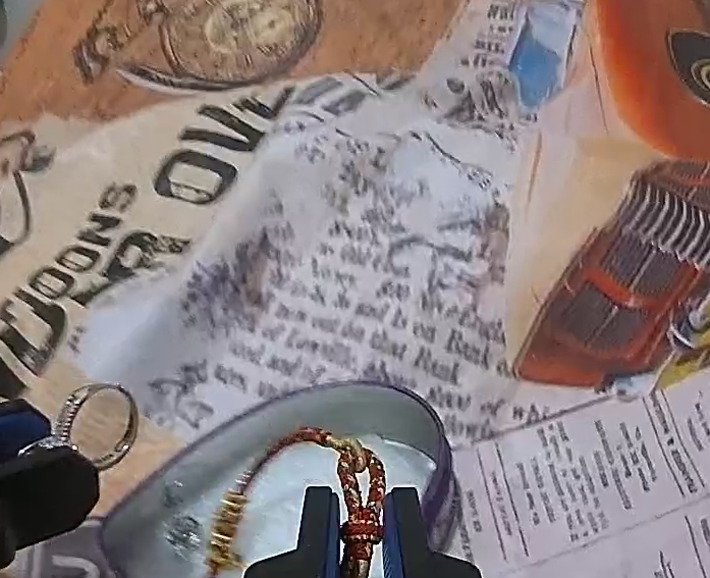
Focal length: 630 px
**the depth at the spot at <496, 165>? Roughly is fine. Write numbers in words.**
twenty-seven centimetres

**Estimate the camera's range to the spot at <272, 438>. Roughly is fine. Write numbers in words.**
eighteen centimetres

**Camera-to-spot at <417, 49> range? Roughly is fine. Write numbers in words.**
forty-seven centimetres

